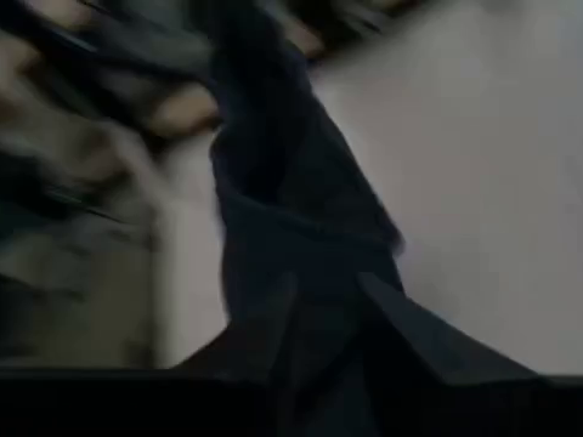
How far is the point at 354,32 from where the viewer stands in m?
0.632

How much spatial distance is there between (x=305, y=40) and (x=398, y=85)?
187 millimetres

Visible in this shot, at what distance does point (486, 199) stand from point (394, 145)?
13.4 cm

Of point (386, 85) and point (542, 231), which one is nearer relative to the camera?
point (542, 231)

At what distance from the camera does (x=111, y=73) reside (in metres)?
0.590

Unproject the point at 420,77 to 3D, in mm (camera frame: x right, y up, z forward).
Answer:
(171, 187, 522)

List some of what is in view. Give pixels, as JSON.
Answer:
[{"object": "garment", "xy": [316, 273]}]

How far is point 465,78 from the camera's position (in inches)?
19.11

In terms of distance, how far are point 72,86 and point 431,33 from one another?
1.715ft

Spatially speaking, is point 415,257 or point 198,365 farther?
point 415,257

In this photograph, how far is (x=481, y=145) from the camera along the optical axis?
1.385ft

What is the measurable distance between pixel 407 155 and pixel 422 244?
0.398ft

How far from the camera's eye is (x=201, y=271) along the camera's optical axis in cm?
50.2

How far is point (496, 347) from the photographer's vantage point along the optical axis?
12.26 inches

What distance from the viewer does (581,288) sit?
307 mm

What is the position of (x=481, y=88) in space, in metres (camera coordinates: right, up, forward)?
(0.224, 0.154, 0.465)

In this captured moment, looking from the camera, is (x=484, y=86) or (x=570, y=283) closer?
(x=570, y=283)

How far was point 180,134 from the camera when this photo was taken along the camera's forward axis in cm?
70.1
